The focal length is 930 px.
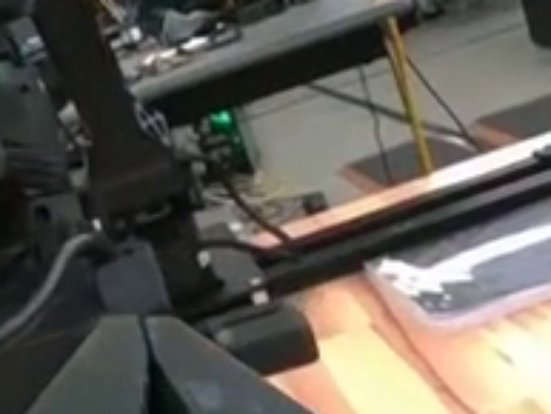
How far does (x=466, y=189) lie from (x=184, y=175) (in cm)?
24.9

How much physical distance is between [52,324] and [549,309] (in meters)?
0.405

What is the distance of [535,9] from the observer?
16.241 feet

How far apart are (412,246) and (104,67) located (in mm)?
278

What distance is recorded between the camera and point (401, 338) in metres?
0.628

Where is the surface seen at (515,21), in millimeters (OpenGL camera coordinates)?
(1314, 1062, -5679)

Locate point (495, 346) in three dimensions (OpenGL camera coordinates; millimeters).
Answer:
(123, -82, -584)

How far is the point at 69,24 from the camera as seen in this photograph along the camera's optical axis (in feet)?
2.073

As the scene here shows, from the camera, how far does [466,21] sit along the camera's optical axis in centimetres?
587.6

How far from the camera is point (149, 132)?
2.280 ft

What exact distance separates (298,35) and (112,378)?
1.128 m

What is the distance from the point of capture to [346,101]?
4669 mm

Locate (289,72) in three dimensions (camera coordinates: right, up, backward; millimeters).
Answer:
(12, 166, -1171)

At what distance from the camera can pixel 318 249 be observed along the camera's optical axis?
31.46 inches

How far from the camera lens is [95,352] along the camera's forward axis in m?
0.090

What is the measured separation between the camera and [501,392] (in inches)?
21.06
